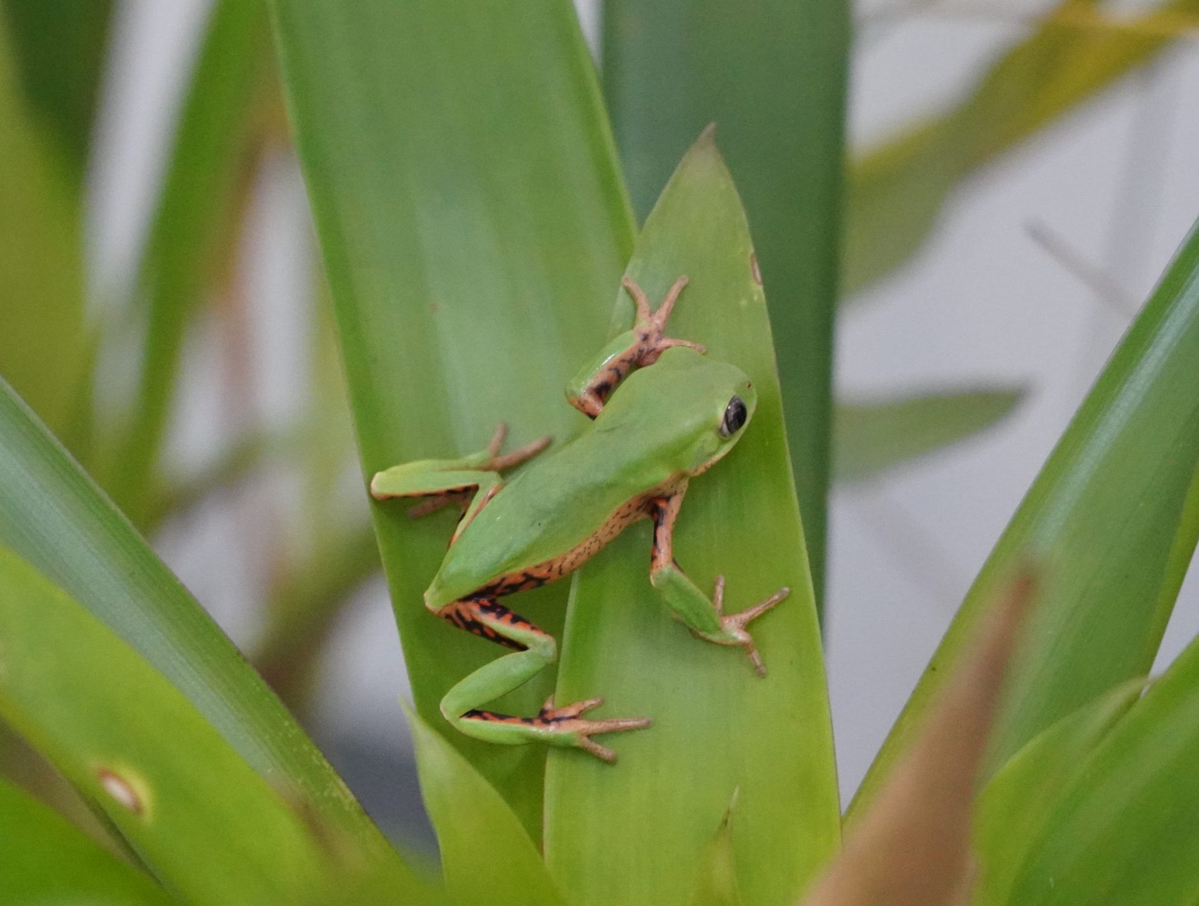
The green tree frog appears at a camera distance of 0.138m.
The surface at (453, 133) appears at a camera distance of 0.121m.
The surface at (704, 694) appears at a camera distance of 0.115m.
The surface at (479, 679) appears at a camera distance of 0.126m.
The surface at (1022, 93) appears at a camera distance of 0.192m.
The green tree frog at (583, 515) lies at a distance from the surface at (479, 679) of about 0.022m.
